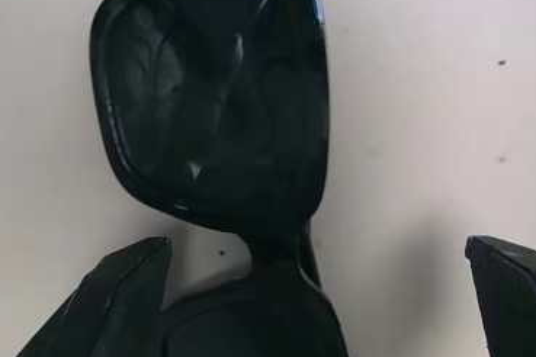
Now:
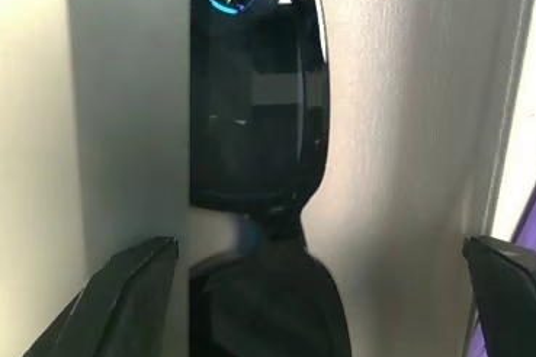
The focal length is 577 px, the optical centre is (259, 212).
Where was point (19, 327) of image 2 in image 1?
hidden
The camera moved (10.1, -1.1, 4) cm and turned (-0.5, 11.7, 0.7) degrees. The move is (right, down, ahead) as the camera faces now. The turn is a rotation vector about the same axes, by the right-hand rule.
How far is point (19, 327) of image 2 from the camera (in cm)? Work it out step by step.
Match in image 1: hidden, so can't triangulate
Estimated depth ≈ 15.0 cm
